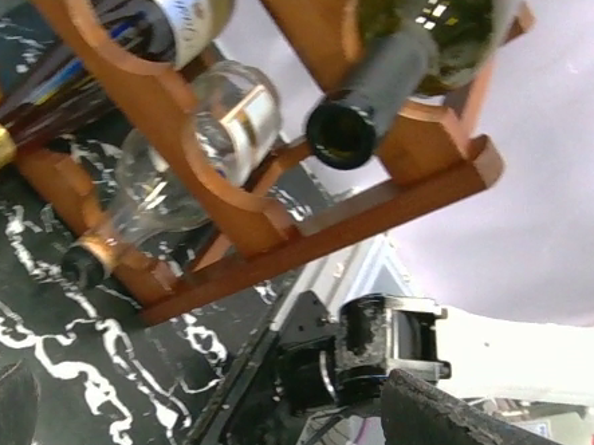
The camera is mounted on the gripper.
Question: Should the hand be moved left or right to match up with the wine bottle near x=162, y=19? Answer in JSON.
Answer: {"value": "left"}

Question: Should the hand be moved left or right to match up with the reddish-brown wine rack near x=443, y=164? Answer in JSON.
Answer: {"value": "right"}

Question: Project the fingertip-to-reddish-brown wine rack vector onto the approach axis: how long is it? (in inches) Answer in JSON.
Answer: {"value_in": 5.6}

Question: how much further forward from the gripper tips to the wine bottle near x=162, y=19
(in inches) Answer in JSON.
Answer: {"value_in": 13.7}

